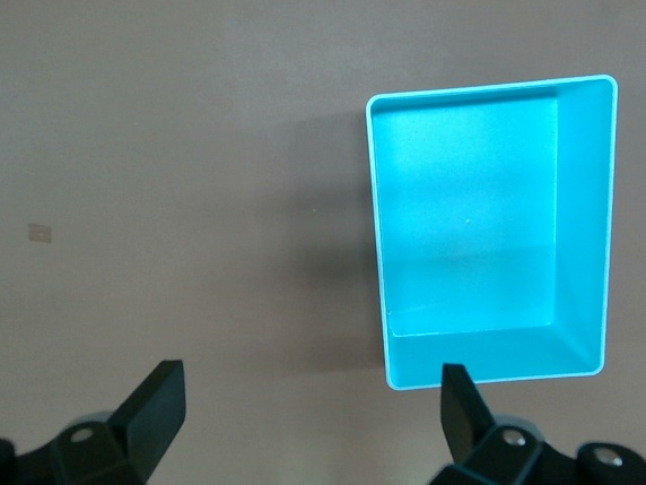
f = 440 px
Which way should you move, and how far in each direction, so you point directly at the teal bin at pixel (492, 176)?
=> Go 19.3 centimeters to the right and 6.3 centimeters up.
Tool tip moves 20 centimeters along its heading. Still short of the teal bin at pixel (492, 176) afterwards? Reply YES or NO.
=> YES
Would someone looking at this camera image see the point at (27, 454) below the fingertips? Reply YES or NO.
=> YES.
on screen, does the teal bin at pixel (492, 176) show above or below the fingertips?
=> In the picture, the teal bin at pixel (492, 176) is above the fingertips.
